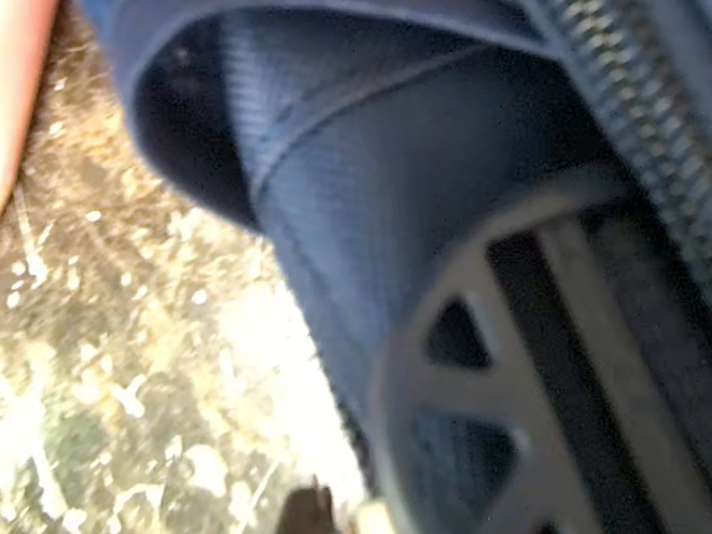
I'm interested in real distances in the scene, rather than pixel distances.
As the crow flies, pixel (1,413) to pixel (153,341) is 82 mm.
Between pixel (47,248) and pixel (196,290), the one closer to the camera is pixel (196,290).
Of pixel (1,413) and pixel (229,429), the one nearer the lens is pixel (229,429).
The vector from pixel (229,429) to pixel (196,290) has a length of 36 mm.
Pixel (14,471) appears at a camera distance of 265 mm.
